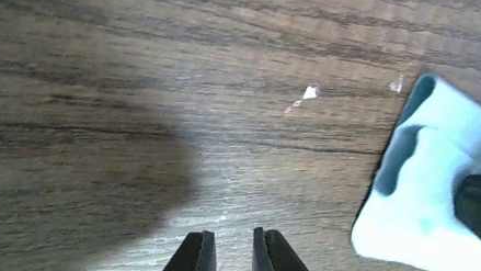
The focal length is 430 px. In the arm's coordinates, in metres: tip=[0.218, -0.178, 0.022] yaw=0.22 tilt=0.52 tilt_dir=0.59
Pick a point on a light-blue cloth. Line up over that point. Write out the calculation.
Light-blue cloth: at (445, 139)
Going straight down, the gripper lands at: (203, 220)
Offset right in the image ≈ 0.090 m
Offset up in the image ≈ 0.007 m
Image right, in the arm's axes = (cos(yaw), sin(yaw)) = (cos(0.22), sin(0.22)) = (0.976, 0.218)
Image up, in the arm's axes = (-sin(yaw), cos(yaw)) = (-0.218, 0.976)
Move = offset right × image right + offset up × image up = 0.090 × (0.976, 0.218) + 0.007 × (-0.218, 0.976) = (0.086, 0.026) m
Goal = tip + move = (0.218, -0.178) + (0.086, 0.026) = (0.304, -0.152) m
Length of the move = √(0.086² + 0.026²) = 0.090 m
Already lined up (within 0.02 m)? 0.090 ≥ 0.02, so no
